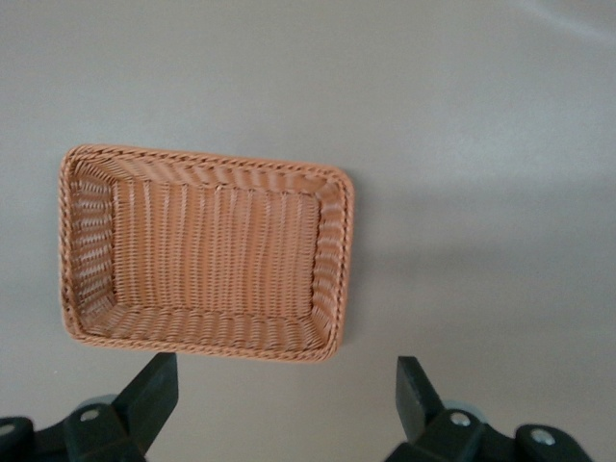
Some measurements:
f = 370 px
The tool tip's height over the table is 350 mm.
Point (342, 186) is 62 mm above the table.
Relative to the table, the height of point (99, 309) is 31 mm.
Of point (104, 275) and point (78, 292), point (104, 275) is lower.
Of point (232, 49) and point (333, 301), point (232, 49) is lower.
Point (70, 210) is 60 mm above the table.
